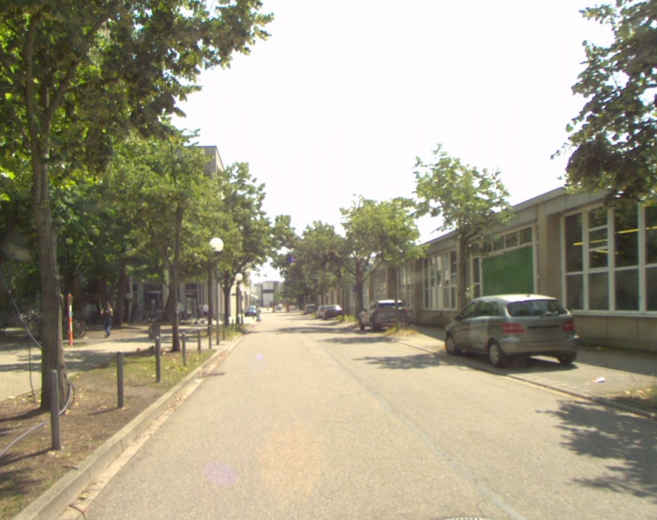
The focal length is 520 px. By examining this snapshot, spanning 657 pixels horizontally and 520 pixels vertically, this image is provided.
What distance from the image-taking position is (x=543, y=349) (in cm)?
1137

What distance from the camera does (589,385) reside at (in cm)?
945

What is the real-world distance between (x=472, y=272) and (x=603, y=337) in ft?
32.7

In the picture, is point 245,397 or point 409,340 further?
point 409,340

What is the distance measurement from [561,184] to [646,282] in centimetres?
585

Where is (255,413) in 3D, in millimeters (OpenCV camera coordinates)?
(-1156, 2363, 7736)

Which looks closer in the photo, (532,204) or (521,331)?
(521,331)

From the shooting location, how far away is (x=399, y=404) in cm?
825

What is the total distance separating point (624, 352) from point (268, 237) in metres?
21.7

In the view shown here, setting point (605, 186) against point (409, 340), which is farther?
point (409, 340)

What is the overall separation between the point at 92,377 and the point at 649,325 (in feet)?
42.8

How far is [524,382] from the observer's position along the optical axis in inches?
396

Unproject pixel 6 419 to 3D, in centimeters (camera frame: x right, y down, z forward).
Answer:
(-443, 217, 655)

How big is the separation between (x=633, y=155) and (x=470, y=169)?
8715 mm

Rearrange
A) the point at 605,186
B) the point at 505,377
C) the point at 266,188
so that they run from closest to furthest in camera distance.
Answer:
the point at 605,186 < the point at 505,377 < the point at 266,188

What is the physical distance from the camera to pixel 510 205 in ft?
55.4

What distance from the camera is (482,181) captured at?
57.5 feet

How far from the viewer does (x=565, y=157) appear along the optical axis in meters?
9.82

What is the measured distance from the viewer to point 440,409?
7.84 metres

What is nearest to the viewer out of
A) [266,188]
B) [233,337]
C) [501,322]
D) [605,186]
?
[605,186]

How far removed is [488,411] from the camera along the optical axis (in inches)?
302

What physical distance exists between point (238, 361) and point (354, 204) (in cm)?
2133

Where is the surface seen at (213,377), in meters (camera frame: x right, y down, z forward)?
(-2.73, 2.73, 11.71)
